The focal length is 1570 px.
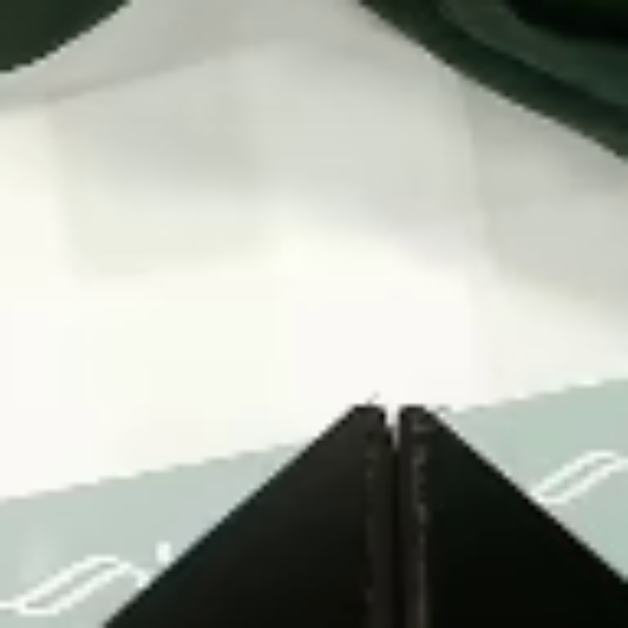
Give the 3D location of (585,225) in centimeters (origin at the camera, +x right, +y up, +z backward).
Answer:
(5.7, 1.9, -32.9)

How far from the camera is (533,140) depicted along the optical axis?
1.071 feet

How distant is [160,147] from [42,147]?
23mm

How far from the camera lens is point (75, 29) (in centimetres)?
31.2

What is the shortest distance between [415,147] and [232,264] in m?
0.045

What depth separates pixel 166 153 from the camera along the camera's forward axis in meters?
0.316

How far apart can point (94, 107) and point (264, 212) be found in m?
0.040

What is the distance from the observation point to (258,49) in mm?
318

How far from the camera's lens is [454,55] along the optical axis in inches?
12.61

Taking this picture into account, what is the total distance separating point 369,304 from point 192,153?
4.7 cm

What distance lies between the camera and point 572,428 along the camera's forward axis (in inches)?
12.92

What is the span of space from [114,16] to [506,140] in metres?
0.084

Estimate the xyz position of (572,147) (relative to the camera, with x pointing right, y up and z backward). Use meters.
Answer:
(0.054, 0.035, -0.328)

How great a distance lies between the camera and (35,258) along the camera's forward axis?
31.2 cm

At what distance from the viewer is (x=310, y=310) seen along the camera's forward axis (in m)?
0.320

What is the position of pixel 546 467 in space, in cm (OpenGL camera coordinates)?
(4.8, -3.2, -32.7)

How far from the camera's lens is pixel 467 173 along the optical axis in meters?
0.324
